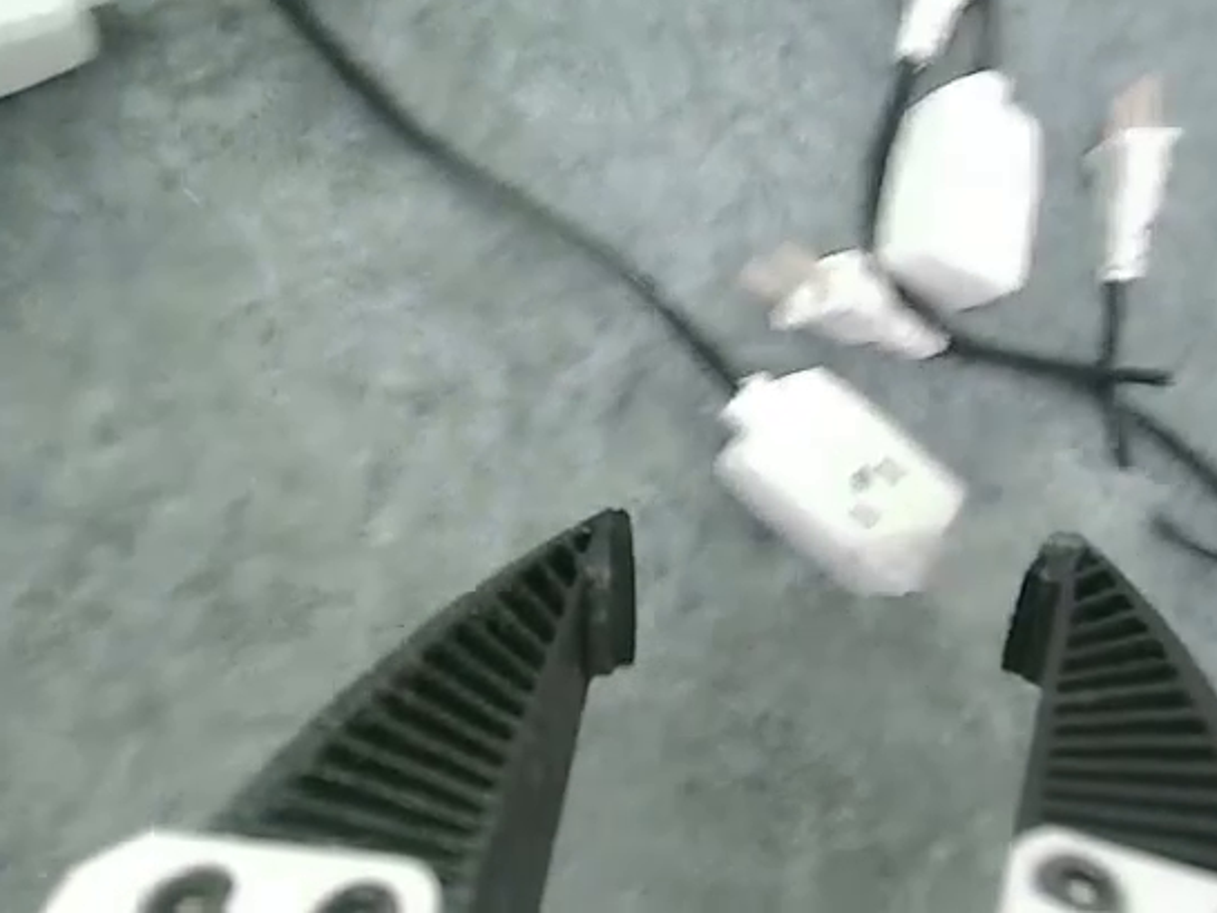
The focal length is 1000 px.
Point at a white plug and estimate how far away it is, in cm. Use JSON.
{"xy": [827, 472], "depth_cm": 21.1}
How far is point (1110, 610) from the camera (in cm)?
11.3
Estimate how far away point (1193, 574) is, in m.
0.273
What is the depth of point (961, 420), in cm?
25.1
